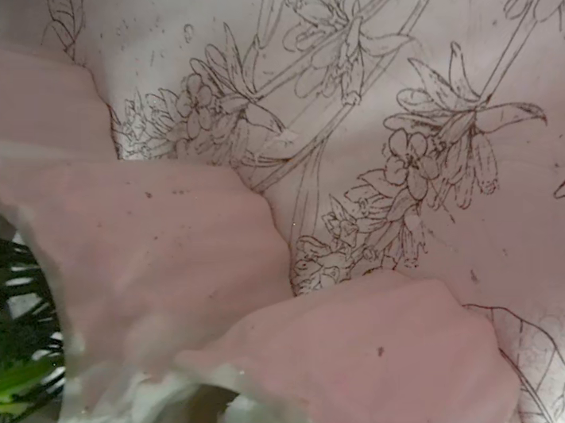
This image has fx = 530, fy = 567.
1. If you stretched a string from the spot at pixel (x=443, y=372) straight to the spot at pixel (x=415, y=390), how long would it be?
1.4 cm.
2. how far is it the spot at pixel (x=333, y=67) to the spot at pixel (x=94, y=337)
10.9 cm.
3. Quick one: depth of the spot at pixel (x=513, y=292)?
15.4 cm.
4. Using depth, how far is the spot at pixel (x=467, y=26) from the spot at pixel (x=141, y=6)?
15.0 cm.
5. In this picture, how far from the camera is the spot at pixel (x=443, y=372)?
13.3 cm.
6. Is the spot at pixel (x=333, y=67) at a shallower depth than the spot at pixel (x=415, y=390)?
Nope.
